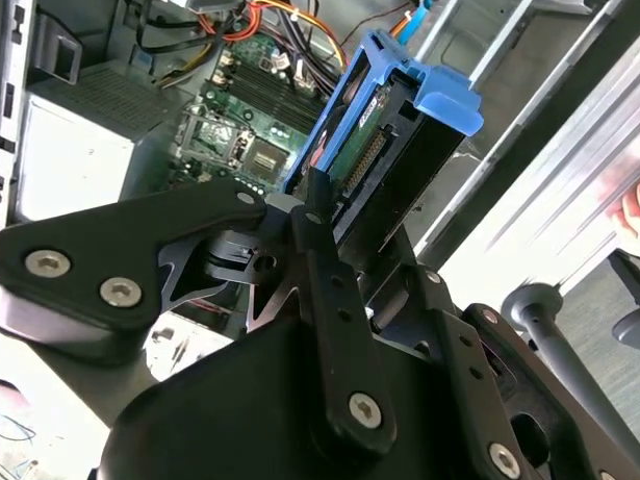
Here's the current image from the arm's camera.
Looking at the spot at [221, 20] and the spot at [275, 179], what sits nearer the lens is the spot at [221, 20].
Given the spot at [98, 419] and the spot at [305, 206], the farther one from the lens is the spot at [305, 206].
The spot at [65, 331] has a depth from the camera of 63 mm.
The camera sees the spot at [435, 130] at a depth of 118 mm.
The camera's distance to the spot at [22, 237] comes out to 68 mm.
